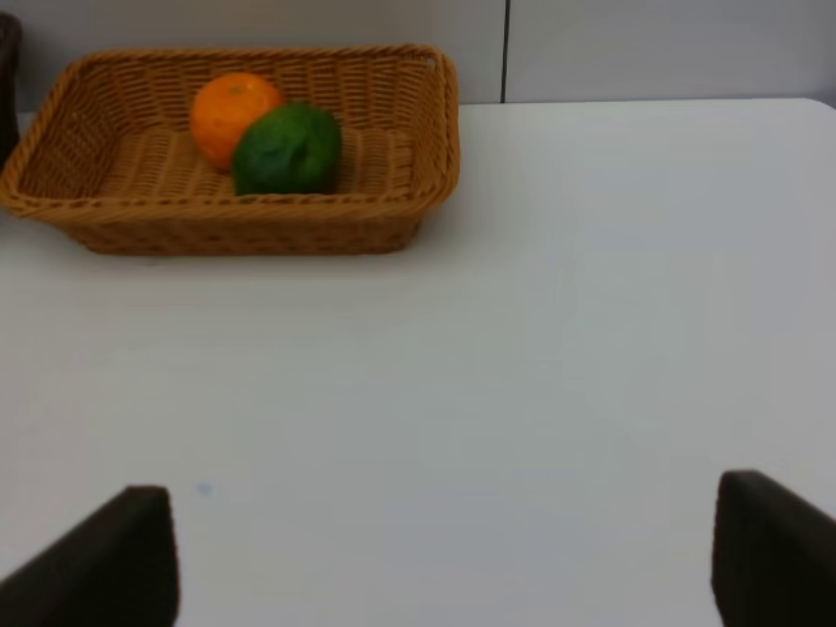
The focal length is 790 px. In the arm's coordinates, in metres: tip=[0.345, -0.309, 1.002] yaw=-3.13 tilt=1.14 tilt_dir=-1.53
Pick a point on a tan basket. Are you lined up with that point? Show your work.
Tan basket: pixel (392, 222)
Spot straight below the gripper: below the picture
Offset right in the picture ≈ -0.019 m
Offset up in the picture ≈ 0.331 m
Picture right, in the arm's axes = (cos(yaw), sin(yaw)) = (cos(-3.13), sin(-3.13)) = (-1.000, -0.012)
Picture up, in the arm's axes = (-sin(yaw), cos(yaw)) = (0.012, -1.000)
Move = offset right * picture right + offset up * picture up = -0.019 * (-1.000, -0.012) + 0.331 * (0.012, -1.000) = (0.023, -0.331) m
New position = tip + move = (0.345, -0.309) + (0.023, -0.331) = (0.368, -0.640) m
Length of the move = sqrt(0.023^2 + (-0.331)^2) = 0.332 m
Lined up (within 0.02 m)? 0.332 >= 0.02, so no
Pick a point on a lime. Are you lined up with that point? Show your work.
Lime: pixel (289, 146)
Spot straight below the gripper: below the picture
Offset right in the picture ≈ -0.087 m
Offset up in the picture ≈ 0.377 m
Picture right, in the arm's axes = (cos(yaw), sin(yaw)) = (cos(-3.13), sin(-3.13)) = (-1.000, -0.012)
Picture up, in the arm's axes = (-sin(yaw), cos(yaw)) = (0.012, -1.000)
Move = offset right * picture right + offset up * picture up = -0.087 * (-1.000, -0.012) + 0.377 * (0.012, -1.000) = (0.092, -0.376) m
New position = tip + move = (0.345, -0.309) + (0.092, -0.376) = (0.437, -0.685) m
Length of the move = sqrt(0.092^2 + (-0.376)^2) = 0.387 m
Lined up (within 0.02 m)? 0.387 >= 0.02, so no
